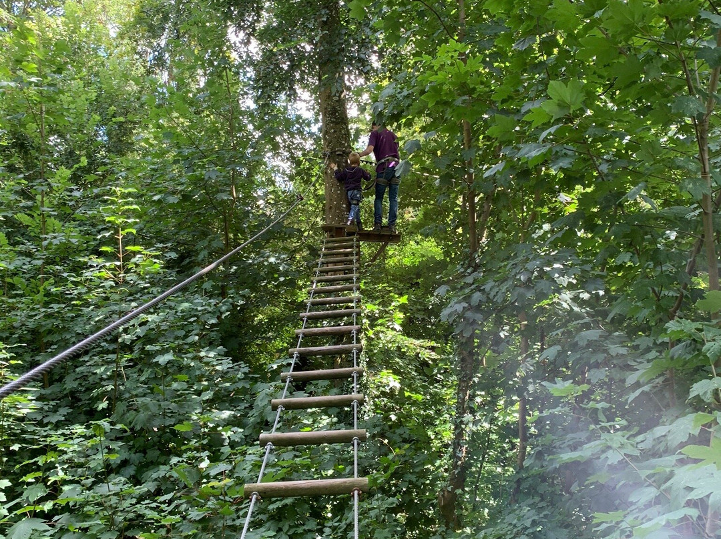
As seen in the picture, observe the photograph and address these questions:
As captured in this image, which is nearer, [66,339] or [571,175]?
[571,175]

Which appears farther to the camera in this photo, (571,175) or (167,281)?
(167,281)

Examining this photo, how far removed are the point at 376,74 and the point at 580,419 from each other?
4.36 m

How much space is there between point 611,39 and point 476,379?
2783 mm

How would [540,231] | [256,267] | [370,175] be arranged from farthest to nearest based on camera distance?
[370,175], [256,267], [540,231]

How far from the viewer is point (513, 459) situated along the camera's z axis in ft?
12.5

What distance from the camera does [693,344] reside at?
164 cm

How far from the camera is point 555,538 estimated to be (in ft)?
8.22

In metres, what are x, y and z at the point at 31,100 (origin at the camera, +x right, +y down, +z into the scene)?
(-2.92, -1.50, 4.32)

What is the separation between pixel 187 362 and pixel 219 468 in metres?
1.23

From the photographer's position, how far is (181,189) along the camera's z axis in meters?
5.12

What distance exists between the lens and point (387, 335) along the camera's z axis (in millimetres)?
4625

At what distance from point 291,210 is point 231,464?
138 inches

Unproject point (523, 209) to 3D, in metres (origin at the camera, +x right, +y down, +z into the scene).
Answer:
(1.45, -0.54, 4.31)

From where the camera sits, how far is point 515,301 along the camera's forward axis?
278 cm

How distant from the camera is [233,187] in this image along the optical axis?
5.42 meters

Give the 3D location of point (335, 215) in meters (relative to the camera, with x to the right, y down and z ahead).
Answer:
(-0.31, -0.66, 5.93)

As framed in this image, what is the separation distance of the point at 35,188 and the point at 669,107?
533 centimetres

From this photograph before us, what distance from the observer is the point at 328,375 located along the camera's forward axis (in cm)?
347

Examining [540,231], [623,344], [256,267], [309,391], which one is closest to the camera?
[623,344]

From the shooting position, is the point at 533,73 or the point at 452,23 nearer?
the point at 533,73

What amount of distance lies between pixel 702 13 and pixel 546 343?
209cm

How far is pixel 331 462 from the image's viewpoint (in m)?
3.21
